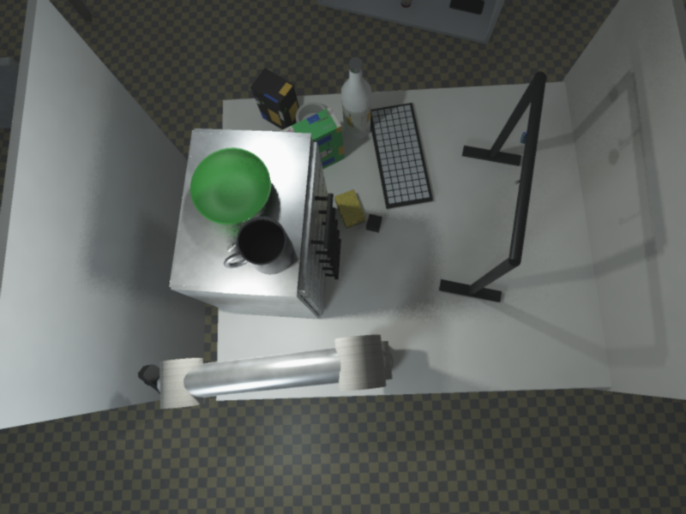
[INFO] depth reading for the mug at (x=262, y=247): 0.9 metres.
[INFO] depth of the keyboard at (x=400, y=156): 1.3 metres.
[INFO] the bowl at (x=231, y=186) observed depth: 0.9 metres.
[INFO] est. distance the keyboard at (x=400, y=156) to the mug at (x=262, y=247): 0.6 metres.
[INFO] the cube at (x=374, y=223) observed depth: 1.3 metres.
